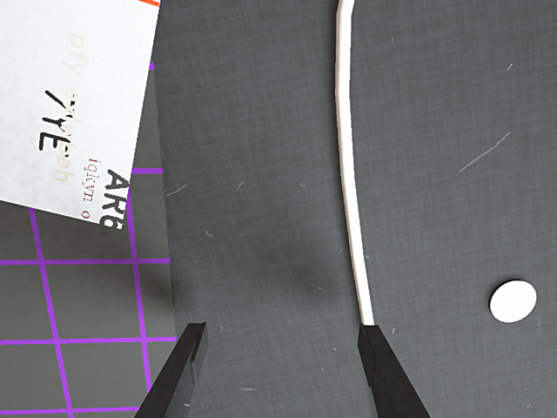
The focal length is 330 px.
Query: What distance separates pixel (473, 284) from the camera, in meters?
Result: about 0.164 meters
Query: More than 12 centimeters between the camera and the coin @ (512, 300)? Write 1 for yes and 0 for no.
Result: 1
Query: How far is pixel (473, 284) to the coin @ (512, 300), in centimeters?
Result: about 2.2 centimeters
